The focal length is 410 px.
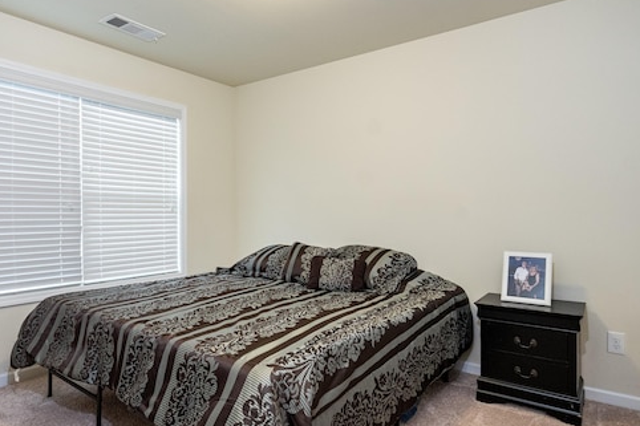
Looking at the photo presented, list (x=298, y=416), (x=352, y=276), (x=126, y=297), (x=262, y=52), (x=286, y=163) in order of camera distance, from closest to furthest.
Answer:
(x=298, y=416) < (x=126, y=297) < (x=352, y=276) < (x=262, y=52) < (x=286, y=163)

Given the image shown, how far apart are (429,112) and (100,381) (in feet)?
9.18

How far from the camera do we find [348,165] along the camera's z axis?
11.9 ft

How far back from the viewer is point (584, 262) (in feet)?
8.75

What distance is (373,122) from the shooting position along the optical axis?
3475 millimetres

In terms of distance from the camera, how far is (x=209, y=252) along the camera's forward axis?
4.11m

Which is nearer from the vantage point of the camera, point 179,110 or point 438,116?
point 438,116

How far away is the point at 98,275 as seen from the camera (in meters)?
3.22

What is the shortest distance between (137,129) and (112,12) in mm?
1073

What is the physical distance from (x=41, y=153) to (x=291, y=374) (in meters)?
2.56

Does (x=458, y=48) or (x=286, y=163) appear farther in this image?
(x=286, y=163)

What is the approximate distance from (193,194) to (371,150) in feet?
5.75

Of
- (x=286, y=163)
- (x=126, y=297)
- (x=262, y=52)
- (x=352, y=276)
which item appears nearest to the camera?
(x=126, y=297)

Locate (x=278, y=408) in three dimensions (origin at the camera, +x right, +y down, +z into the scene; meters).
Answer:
(-0.14, 0.66, 1.37)

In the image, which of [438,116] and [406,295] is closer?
[406,295]

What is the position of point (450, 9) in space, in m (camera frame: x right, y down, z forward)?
(0.84, -1.31, 2.77)

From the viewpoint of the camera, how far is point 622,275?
257 centimetres

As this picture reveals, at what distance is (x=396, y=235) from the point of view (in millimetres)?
3354

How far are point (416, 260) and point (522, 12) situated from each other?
183cm

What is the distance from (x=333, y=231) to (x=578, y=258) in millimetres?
1799

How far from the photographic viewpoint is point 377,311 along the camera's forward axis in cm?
227

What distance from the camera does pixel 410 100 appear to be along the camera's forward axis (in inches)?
129

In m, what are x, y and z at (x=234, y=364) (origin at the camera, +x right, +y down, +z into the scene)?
(-0.32, 0.57, 1.50)
